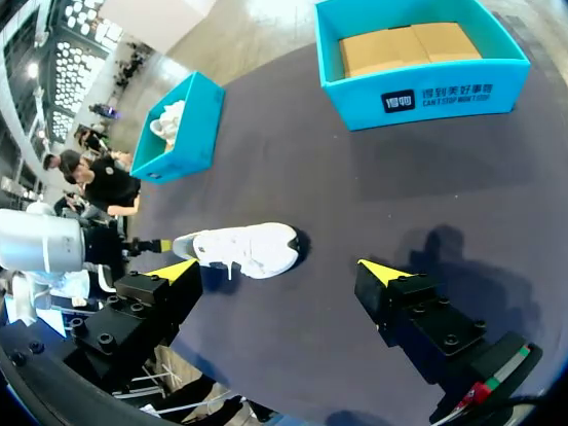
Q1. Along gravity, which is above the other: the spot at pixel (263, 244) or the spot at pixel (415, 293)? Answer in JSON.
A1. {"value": "spot at pixel (415, 293)"}

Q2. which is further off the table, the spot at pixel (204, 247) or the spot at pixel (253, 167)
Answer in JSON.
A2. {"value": "spot at pixel (204, 247)"}

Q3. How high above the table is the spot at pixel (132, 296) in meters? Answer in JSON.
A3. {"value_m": 0.344}

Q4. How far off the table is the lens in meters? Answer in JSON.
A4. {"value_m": 0.373}

